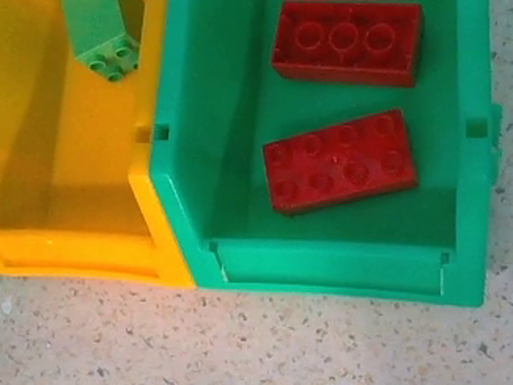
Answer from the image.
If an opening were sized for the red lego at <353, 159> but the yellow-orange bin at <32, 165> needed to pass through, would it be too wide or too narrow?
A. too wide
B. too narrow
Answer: B
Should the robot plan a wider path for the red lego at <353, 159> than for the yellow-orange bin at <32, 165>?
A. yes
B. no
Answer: B
